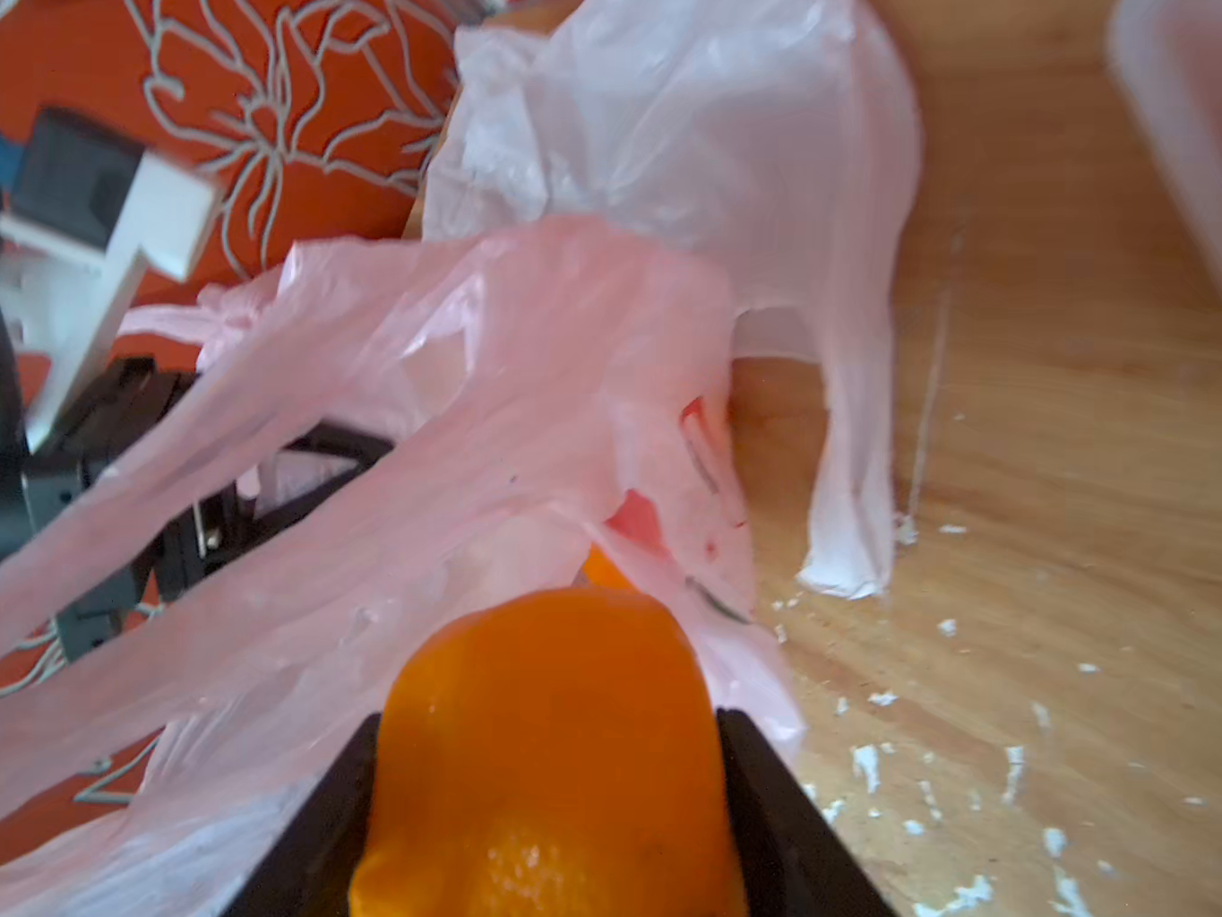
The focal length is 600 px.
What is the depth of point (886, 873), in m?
0.28
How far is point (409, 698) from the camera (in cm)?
8.1
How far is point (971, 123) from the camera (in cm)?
33.9
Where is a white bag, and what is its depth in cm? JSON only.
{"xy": [712, 110], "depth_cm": 40.6}
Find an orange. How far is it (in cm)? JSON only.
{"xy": [551, 838], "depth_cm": 6.9}
